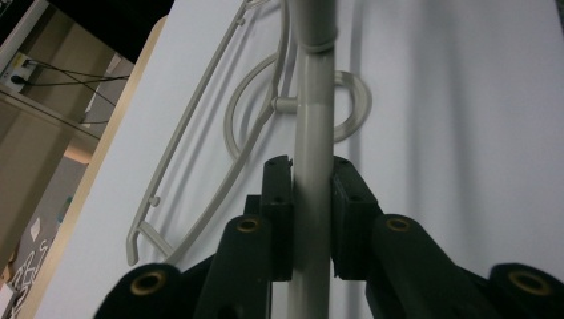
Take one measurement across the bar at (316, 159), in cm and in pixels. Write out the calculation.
Physical size ~ 1.3 cm
Edge pixels: (294, 159), (333, 159)
Size in pixels = 333 - 294 = 39 px
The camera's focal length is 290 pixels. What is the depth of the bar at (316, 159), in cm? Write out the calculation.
Depth = focal length * physical size / size in pixels = 290 * 1.3 / 39 = 9.7 cm
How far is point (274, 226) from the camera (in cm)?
7.9
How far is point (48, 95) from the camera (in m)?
1.370
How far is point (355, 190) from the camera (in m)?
0.083
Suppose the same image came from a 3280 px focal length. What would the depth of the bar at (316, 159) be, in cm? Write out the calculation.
Depth = focal length * physical size / size in pixels = 3280 * 1.3 / 39 = 109.3 cm
